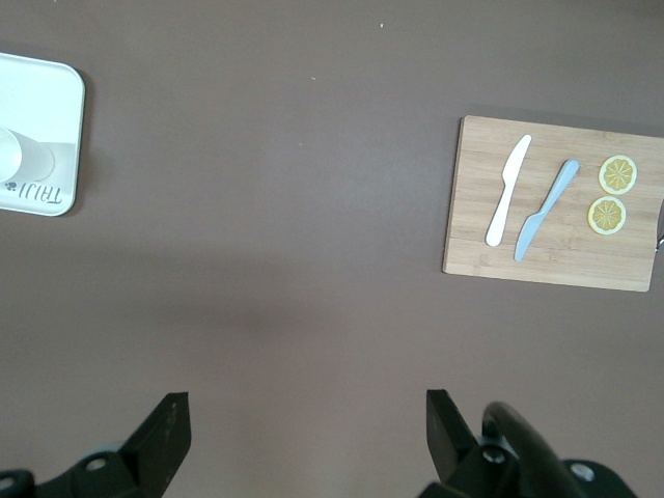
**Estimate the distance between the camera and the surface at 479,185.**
23.8 inches

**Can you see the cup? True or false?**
true

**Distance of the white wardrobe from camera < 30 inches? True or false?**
not found

